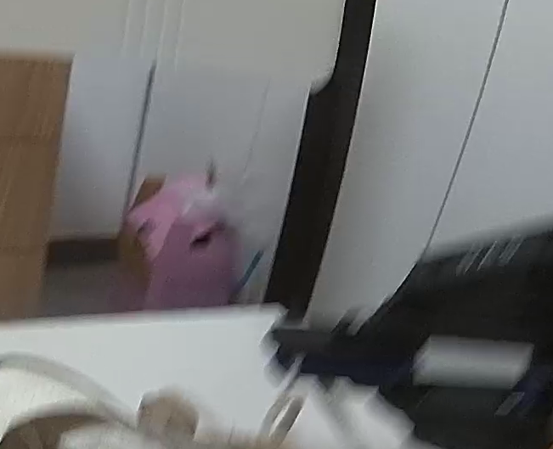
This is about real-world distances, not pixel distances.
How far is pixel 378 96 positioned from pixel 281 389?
0.449 meters

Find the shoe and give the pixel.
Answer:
(34, 430)

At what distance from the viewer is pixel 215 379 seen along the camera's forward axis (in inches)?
16.17

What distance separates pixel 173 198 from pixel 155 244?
0.304ft

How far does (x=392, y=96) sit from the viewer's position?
74.3cm

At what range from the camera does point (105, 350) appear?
0.405 metres

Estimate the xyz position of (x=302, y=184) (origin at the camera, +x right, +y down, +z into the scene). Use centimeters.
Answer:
(2.2, -3.2, 51.7)

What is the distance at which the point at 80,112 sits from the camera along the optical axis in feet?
3.868

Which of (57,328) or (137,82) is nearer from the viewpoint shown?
(57,328)

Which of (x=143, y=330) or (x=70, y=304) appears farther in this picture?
(x=70, y=304)

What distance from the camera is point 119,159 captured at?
127.3 centimetres

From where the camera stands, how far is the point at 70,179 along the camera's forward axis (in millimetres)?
1229

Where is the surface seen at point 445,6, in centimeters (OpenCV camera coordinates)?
(19.8, -24.4, 67.1)

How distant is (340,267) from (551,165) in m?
0.328

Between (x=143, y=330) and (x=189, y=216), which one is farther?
(x=189, y=216)

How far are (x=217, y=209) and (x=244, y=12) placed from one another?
1.728 feet

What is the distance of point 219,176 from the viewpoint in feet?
3.403

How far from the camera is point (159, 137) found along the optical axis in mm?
1204
